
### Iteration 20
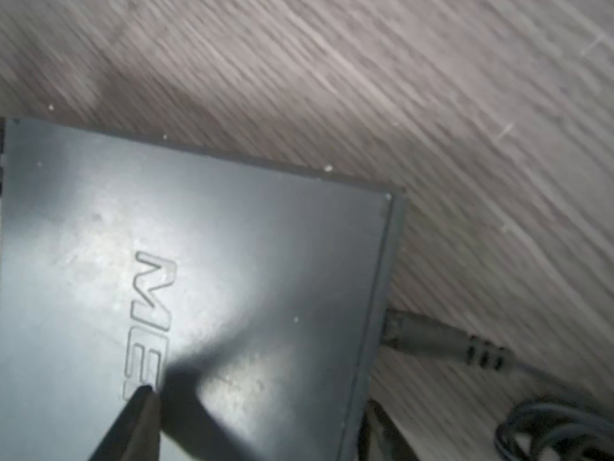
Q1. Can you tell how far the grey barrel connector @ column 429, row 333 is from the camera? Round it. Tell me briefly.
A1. 4 inches.


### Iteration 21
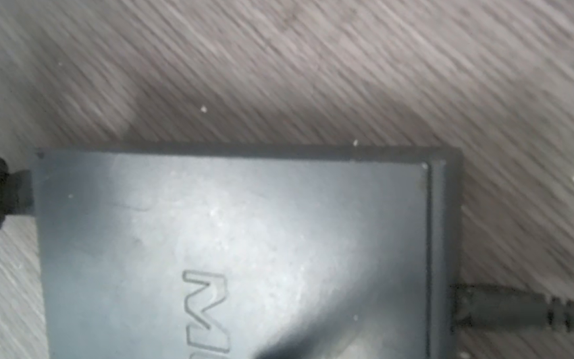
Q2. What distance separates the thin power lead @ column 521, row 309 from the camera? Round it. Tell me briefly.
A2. That's 3 inches.


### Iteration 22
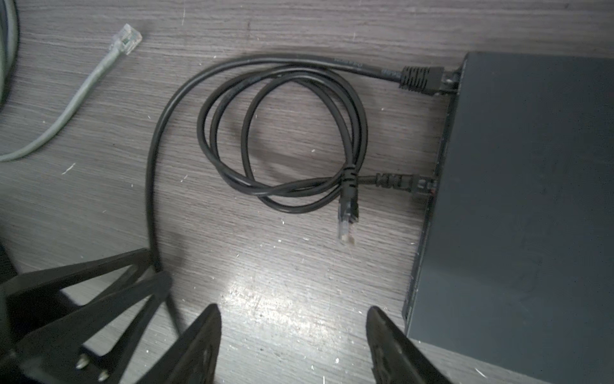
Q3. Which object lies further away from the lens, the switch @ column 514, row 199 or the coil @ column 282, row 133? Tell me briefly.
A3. The coil is deeper.

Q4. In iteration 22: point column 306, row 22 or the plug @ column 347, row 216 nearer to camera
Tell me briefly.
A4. The plug @ column 347, row 216 is nearer.

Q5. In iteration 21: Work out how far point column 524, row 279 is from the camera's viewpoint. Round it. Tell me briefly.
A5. Close to 4 inches.

